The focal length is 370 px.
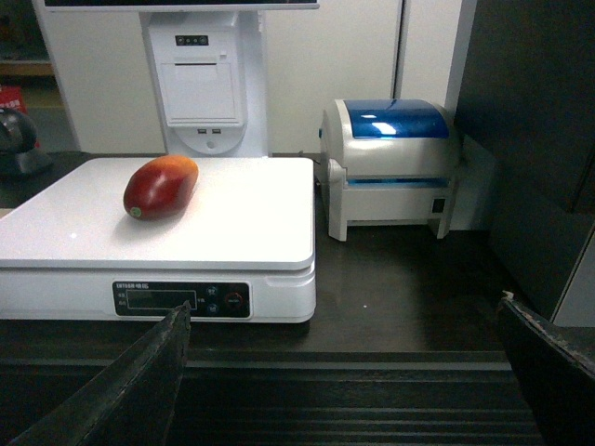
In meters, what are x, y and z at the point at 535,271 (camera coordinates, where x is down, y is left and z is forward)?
(0.044, -0.256, 0.411)

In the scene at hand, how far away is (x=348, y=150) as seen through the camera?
18.68 inches

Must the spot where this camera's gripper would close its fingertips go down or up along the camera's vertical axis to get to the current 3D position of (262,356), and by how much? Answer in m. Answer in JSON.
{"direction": "down", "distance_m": 0.099}

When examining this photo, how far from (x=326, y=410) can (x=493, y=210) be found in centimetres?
34.8

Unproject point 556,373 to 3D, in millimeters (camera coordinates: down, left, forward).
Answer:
(29, -53, 78)

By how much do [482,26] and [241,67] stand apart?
0.334 metres

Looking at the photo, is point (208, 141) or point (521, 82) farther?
point (208, 141)

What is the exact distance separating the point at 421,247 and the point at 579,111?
286 millimetres

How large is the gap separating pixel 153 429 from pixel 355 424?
386mm

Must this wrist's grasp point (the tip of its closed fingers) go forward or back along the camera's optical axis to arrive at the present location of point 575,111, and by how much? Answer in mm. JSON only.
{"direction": "forward", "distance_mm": 161}

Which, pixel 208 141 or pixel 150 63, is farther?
pixel 208 141

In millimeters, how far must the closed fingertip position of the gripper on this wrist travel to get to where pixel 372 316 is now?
320

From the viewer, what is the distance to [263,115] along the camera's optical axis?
0.640 m

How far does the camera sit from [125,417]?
0.233ft

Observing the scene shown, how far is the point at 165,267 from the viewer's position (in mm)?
346

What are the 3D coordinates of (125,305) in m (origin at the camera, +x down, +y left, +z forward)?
(0.070, 0.171, 0.358)

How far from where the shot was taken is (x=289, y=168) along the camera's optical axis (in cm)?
54.3

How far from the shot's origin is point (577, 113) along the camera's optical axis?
259mm

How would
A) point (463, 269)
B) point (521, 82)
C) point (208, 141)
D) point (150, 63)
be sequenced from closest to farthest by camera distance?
point (521, 82) < point (463, 269) < point (150, 63) < point (208, 141)

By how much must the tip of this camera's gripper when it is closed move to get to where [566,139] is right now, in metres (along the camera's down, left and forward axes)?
(-0.090, -0.181, 0.168)

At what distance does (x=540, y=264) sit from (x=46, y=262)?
499mm

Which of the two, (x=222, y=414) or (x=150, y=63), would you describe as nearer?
(x=222, y=414)

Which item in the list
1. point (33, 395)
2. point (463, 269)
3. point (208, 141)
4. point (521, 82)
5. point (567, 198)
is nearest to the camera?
point (567, 198)

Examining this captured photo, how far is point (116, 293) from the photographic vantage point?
0.354m

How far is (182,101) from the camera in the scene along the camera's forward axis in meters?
0.578

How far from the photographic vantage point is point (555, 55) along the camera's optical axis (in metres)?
0.284
